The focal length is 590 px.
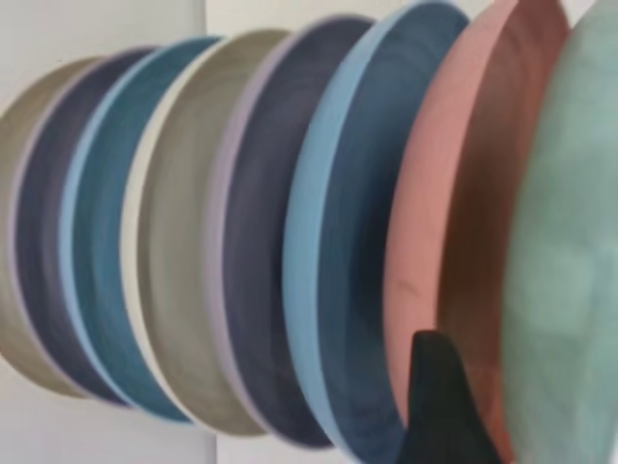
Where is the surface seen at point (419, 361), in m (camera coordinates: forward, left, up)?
(0.114, -0.020, -0.024)

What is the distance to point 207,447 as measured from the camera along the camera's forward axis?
0.471m

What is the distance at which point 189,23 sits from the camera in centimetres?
46.8

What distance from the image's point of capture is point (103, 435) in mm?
508

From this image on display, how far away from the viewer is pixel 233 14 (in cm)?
43.9

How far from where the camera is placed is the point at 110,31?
50.3 centimetres

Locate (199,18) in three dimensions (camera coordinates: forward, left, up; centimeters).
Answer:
(46.3, 9.0, 17.1)

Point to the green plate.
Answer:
[569, 272]

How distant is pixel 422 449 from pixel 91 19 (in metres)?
0.514

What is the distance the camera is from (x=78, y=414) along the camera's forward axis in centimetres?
50.0

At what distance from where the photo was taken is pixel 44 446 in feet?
1.609

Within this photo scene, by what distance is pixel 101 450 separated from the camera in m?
0.508
